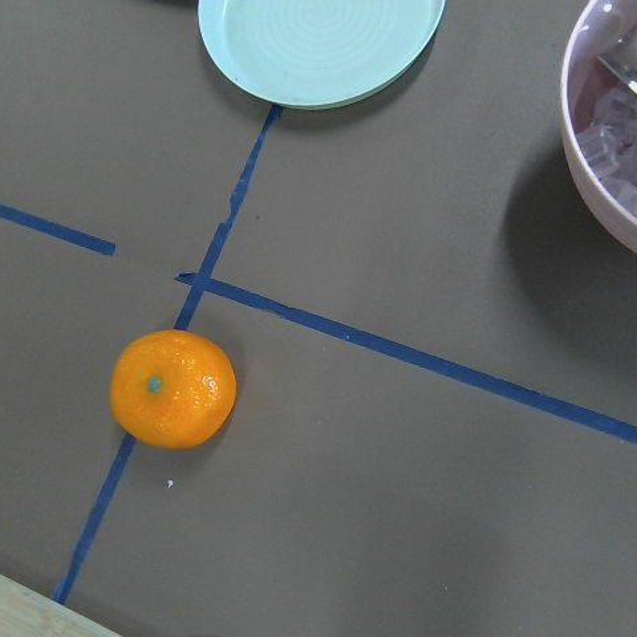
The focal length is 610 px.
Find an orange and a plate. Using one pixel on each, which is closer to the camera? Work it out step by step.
Orange: at (171, 397), depth ≈ 35.8 cm
Plate: at (301, 53), depth ≈ 45.4 cm
Depths: 35.8 < 45.4
Closer to the camera: orange
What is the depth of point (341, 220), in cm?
42.5
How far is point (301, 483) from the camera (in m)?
0.390
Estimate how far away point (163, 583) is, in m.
0.388
